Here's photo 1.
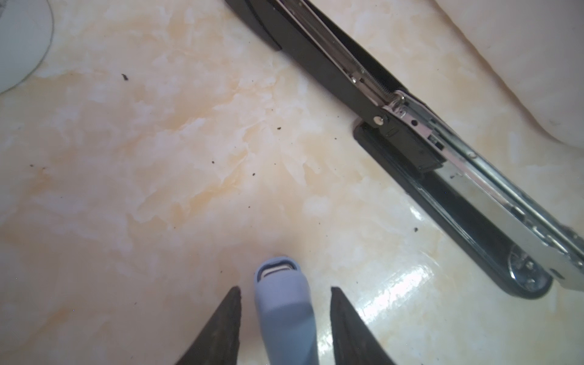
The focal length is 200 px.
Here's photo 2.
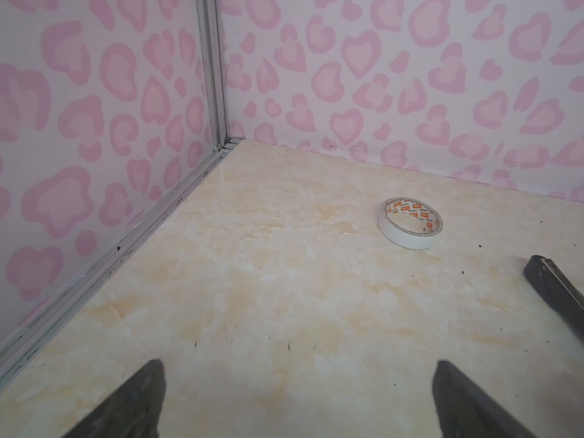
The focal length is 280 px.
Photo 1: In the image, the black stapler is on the right.
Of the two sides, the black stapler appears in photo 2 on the right.
